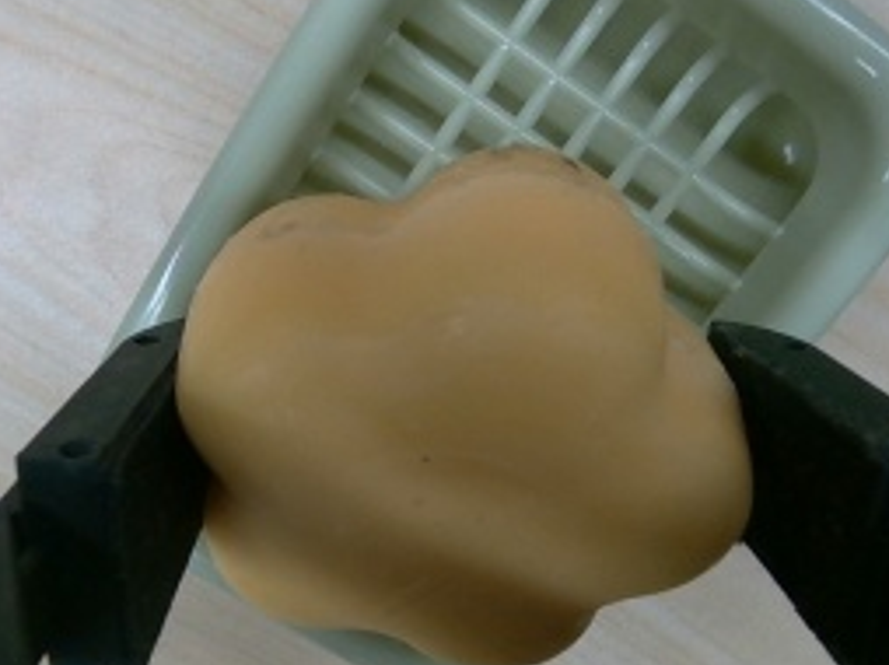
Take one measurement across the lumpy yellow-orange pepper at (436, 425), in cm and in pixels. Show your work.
Actual size ≈ 5.7 cm
Edges: (214, 481), (713, 357)
Size in pixels = √((713 - 214)² + (481 - 357)²) = 514 px
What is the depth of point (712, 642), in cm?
16.4
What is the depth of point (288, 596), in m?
0.084
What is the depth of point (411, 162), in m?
0.126
